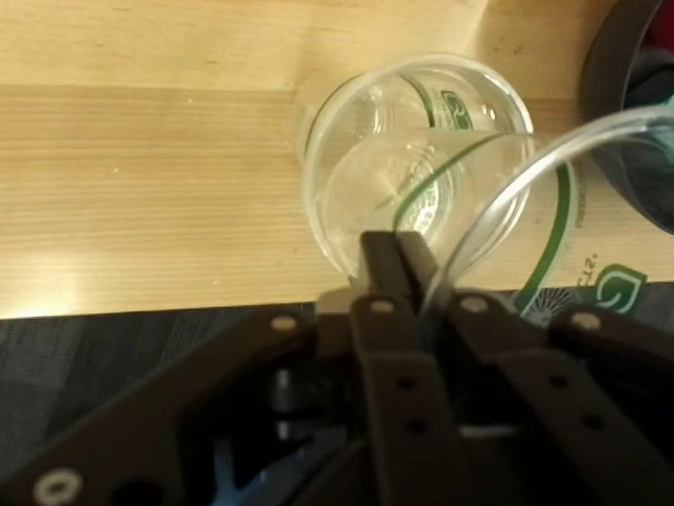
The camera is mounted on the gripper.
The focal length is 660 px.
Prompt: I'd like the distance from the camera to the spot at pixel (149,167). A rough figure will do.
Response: Maybe 33 centimeters.

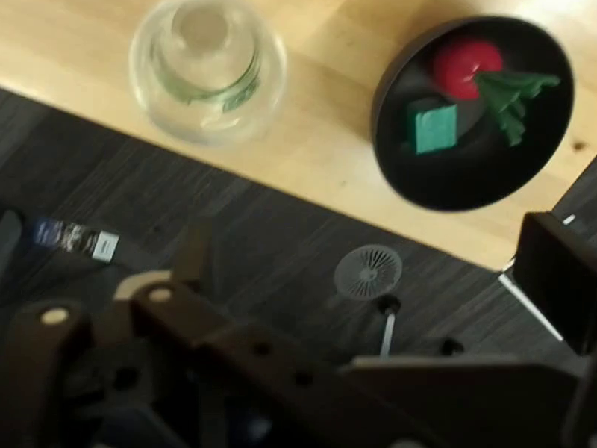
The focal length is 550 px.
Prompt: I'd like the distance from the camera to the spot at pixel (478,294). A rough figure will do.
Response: Maybe 164 centimeters.

